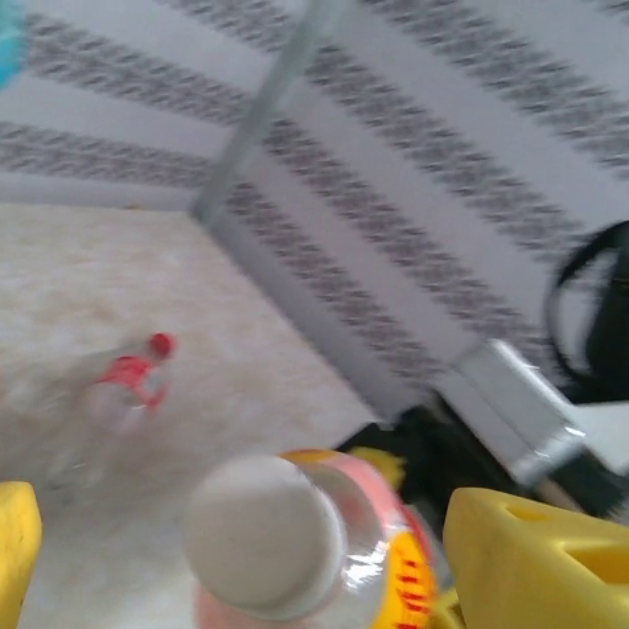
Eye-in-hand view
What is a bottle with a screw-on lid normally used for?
Holding and storing liquids
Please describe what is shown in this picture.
Yellow gripper jaws are on either side of a container with a white lid, with a clear bottle with a red cap lying on a pale surface and a wall with patterned stripes behind.
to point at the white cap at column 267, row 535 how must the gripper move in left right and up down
About 0.5 centimeters to the right and 0.8 centimeters down.
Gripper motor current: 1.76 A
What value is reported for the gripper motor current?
1.76 A
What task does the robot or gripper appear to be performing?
Grasping or handling a container
